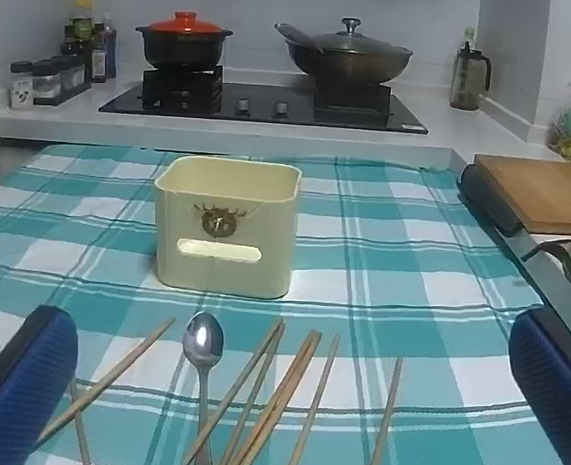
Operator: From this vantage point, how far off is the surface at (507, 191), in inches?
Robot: It's roughly 29.8 in from the lens.
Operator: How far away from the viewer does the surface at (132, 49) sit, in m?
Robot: It's roughly 1.525 m from the lens.
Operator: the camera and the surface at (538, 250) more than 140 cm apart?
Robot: No
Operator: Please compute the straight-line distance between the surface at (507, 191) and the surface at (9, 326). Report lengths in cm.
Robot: I get 70.4 cm.
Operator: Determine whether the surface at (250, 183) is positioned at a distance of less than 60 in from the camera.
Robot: Yes
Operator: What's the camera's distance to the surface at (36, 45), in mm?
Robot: 1204 mm, roughly.
